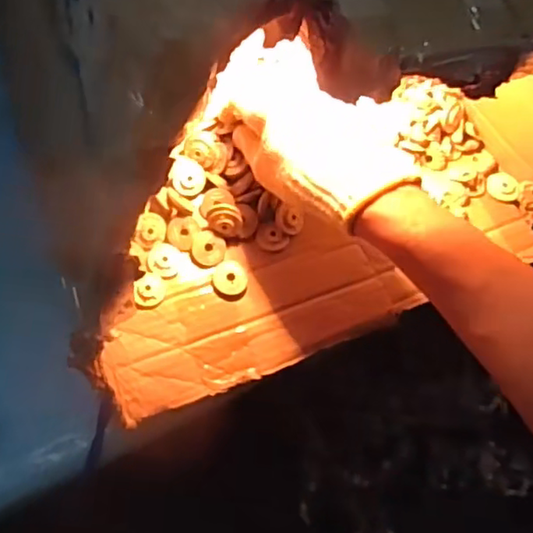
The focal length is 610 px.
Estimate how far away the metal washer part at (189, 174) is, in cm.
50.7
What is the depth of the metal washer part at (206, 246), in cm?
49.0
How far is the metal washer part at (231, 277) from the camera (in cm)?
48.3
